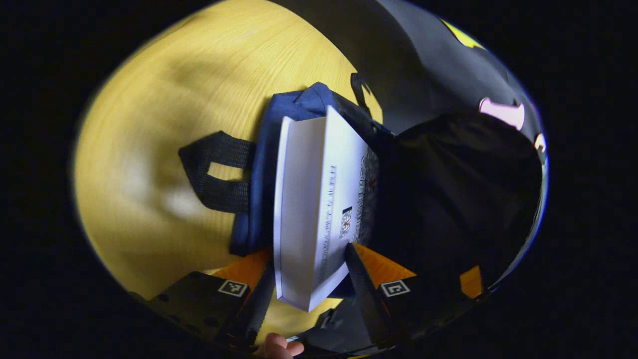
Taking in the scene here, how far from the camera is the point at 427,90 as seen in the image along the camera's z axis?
290 mm

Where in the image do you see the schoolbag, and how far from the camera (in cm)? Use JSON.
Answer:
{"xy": [263, 166], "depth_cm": 11.8}

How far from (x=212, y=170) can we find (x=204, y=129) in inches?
1.44

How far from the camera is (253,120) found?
0.122 m

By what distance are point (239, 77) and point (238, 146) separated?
7.9 cm

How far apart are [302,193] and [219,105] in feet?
0.340

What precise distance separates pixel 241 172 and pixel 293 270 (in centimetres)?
9.5

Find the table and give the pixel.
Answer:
[165, 99]

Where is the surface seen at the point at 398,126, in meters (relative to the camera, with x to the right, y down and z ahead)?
(0.308, -0.242, 0.522)

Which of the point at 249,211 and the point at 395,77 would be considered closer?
the point at 249,211

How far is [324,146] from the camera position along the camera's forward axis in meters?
0.085

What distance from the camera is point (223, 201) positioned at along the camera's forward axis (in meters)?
0.102

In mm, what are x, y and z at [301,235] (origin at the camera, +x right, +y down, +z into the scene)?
(-11, 38, 92)

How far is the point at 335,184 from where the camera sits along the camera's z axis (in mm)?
100

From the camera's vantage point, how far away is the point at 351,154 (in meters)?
0.120

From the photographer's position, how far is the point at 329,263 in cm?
10.7

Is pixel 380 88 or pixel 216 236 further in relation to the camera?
pixel 380 88

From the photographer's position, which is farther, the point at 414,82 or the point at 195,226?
the point at 414,82

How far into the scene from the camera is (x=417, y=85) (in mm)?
288
